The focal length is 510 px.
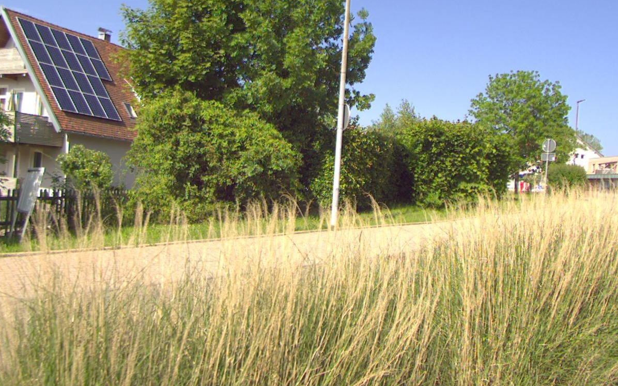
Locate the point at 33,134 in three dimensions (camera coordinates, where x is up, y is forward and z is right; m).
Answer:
(2.73, 23.59, -13.41)

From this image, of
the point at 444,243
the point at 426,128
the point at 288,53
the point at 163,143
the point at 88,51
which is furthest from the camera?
the point at 88,51

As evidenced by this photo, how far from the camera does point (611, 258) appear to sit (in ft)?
10.3

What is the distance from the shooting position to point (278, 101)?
12.9 metres

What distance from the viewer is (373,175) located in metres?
15.6

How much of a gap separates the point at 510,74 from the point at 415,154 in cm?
3585

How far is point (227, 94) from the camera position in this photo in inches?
511

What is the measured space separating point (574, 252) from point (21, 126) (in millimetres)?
25290

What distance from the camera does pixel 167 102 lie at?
11.5 m

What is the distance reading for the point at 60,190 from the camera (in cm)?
1123

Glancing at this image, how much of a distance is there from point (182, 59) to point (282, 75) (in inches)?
100

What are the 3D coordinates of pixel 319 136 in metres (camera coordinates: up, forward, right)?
(1.51, 14.24, 0.26)

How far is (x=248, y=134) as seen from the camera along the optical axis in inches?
491

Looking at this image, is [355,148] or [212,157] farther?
[355,148]

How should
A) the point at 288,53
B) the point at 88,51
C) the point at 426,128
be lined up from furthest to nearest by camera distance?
the point at 88,51 > the point at 426,128 > the point at 288,53

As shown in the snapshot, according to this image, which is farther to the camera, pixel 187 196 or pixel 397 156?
pixel 397 156

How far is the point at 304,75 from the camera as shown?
40.4 feet

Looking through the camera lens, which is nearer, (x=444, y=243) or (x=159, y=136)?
(x=444, y=243)

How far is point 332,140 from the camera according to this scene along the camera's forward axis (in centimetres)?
1409

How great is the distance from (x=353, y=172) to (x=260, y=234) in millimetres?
5252

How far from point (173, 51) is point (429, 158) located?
9.14 metres

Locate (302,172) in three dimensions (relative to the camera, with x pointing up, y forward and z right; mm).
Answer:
(563, 14662, -215)

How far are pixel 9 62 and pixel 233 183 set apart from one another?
66.6 ft
